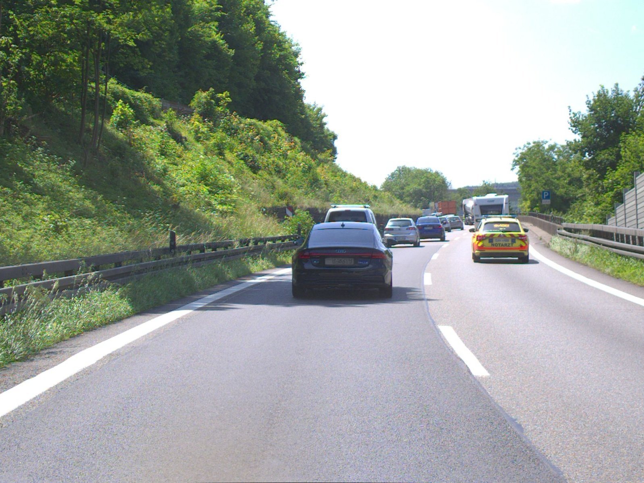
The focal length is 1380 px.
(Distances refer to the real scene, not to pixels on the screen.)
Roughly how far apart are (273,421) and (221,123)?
190ft

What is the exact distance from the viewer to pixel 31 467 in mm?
8357

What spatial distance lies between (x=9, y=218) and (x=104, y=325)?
18.2 metres

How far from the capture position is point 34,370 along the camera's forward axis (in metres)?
13.5

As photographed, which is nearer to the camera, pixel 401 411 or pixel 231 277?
pixel 401 411

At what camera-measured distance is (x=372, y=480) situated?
8109mm

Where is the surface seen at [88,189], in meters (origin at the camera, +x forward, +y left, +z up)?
(42.77, 7.25, 1.61)

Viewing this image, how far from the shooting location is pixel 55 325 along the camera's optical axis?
16.5m

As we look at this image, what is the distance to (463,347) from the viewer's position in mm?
16267

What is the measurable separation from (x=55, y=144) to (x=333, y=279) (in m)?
22.9

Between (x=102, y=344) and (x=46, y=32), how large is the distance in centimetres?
3029

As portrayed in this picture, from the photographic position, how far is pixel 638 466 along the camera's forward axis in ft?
28.6

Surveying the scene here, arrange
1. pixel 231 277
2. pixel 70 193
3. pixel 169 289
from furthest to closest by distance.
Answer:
pixel 70 193
pixel 231 277
pixel 169 289

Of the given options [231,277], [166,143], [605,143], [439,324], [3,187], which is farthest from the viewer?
[605,143]

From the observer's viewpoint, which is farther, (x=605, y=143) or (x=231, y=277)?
(x=605, y=143)

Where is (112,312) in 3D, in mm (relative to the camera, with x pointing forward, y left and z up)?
(19147, 2914, -974)

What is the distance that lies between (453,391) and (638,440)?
285 centimetres

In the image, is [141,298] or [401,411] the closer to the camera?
[401,411]

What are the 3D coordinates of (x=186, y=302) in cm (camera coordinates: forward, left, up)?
(2412, 237, -107)

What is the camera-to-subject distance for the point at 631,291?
29232mm

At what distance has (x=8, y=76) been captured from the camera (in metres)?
44.2

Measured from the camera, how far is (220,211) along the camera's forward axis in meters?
48.7

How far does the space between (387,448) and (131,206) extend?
3466 centimetres
